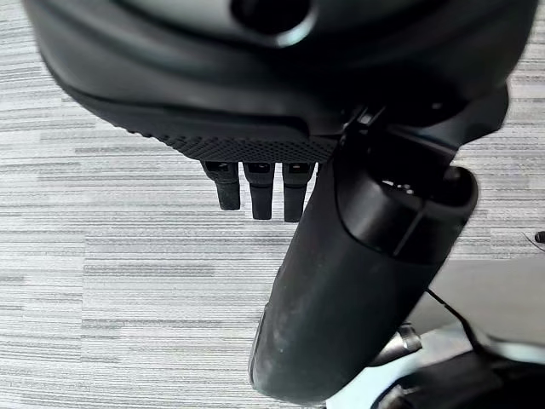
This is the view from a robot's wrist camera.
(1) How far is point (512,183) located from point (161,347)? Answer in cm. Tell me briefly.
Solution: Best guess: 83.9 cm.
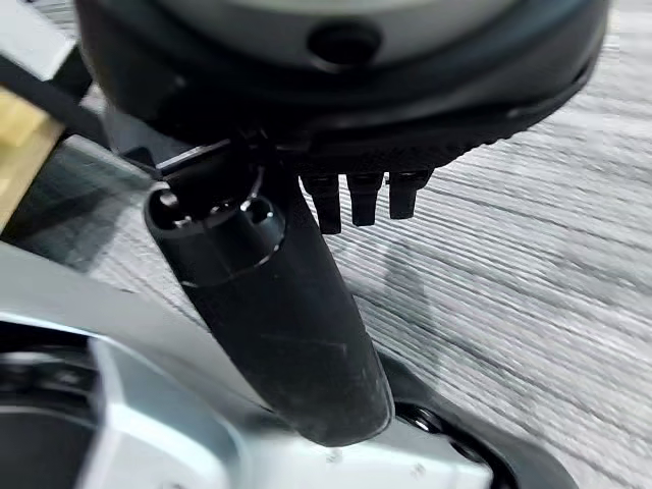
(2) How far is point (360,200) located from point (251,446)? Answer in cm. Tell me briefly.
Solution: Best guess: 10.0 cm.
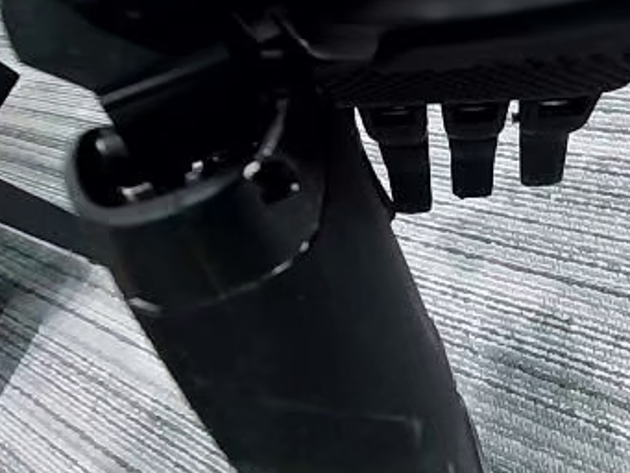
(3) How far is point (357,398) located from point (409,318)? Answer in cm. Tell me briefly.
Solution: Best guess: 1.3 cm.
